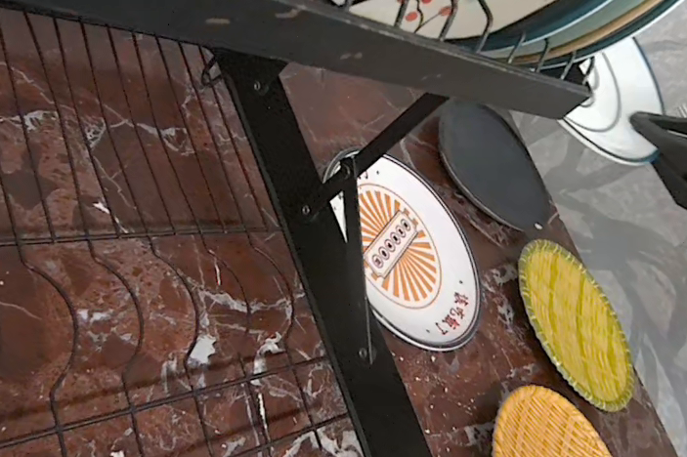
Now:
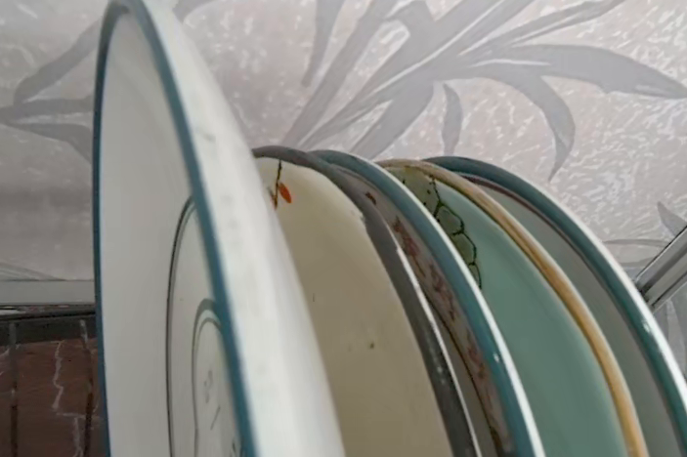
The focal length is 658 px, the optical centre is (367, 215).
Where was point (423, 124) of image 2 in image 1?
out of view
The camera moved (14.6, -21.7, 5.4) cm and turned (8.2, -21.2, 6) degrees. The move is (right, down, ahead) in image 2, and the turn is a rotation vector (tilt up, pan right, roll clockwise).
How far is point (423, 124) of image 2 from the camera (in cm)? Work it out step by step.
In image 1: out of view, so can't triangulate
Depth by eye ≈ 54.4 cm
